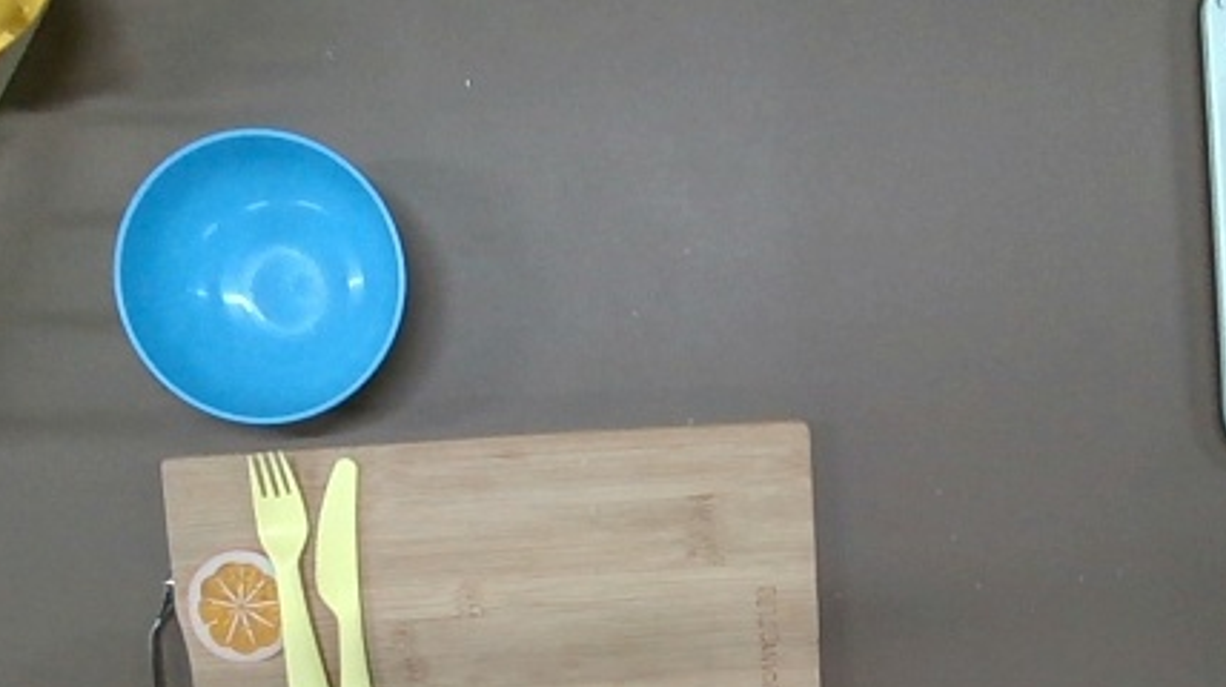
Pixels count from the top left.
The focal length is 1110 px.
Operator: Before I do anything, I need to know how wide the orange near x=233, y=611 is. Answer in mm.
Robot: 46 mm
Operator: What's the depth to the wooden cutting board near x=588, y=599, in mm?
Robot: 570 mm
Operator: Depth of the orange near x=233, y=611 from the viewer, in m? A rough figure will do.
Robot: 0.57 m
